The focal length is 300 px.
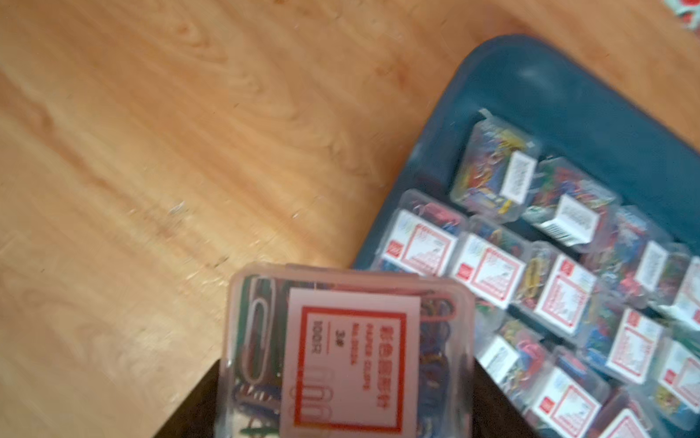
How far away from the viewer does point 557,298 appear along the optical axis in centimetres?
23.3

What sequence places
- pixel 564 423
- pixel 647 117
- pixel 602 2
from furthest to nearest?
pixel 602 2 → pixel 564 423 → pixel 647 117

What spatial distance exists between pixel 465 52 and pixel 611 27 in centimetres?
15.9

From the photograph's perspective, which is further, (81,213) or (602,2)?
(602,2)

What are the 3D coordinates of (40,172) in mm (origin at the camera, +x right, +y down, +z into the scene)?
(-220, -31, 207)

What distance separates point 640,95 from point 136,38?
45.1cm

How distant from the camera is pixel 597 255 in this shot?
9.65 inches

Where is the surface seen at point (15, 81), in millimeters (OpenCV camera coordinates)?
(-239, -92, 204)

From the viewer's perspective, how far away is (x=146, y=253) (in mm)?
217

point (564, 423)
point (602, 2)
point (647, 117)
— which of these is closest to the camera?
point (647, 117)

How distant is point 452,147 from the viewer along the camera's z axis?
25.0cm

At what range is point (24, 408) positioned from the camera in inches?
8.05

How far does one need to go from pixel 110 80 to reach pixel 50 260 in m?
0.13

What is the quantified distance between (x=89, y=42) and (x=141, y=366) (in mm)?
226

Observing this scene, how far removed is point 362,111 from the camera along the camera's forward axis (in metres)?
0.24

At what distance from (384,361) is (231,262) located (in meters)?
0.19

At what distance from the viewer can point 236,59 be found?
0.747 feet

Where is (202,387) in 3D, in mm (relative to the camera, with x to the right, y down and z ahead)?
(-31, 33, 64)

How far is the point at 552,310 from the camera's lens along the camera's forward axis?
233mm

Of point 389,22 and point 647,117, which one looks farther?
point 389,22

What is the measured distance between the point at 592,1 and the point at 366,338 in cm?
38.9

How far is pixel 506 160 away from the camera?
23.6cm
